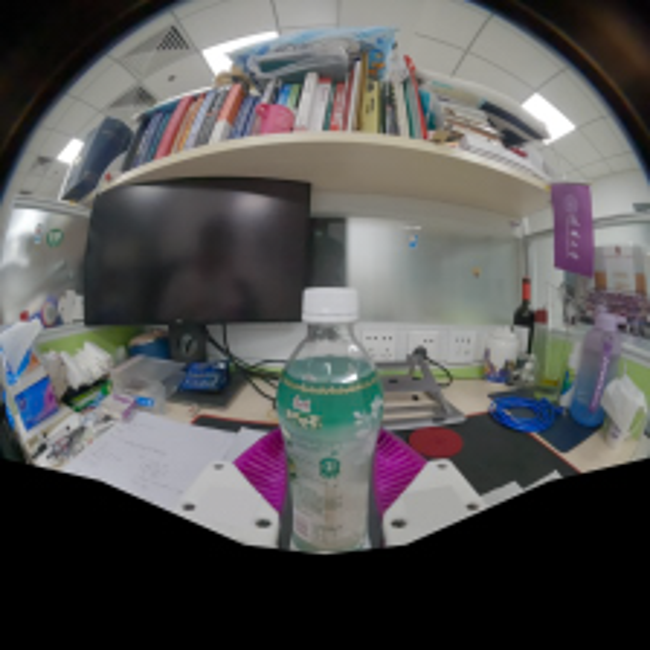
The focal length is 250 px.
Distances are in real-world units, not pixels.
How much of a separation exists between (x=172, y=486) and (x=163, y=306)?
377mm

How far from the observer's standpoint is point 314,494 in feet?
0.364

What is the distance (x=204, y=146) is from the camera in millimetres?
331

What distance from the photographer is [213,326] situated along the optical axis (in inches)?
22.79

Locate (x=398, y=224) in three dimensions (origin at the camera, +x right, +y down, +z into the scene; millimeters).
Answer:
(182, -248, 583)

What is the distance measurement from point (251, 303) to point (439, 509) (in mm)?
502

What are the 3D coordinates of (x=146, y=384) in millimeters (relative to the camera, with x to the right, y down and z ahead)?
(-337, 113, 378)

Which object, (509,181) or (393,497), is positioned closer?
(393,497)

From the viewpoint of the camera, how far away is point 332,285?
607mm

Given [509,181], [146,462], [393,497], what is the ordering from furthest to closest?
[509,181]
[146,462]
[393,497]

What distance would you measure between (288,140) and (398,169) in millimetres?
223

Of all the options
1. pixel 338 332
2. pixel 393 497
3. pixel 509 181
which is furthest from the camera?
pixel 509 181

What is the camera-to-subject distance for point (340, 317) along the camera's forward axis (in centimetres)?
11.3

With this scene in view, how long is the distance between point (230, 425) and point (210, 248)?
34.3 cm

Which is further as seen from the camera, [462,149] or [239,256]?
[239,256]

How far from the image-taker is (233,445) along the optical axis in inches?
12.33

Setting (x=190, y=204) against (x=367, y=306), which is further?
(x=367, y=306)

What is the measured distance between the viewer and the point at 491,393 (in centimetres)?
48.0

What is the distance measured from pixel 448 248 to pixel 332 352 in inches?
24.07

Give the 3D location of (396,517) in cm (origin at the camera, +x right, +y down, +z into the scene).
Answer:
(2.3, 6.4, 6.3)

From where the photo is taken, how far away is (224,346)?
0.574 meters

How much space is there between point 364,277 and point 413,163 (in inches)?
11.64

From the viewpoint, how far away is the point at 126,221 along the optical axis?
0.389 m
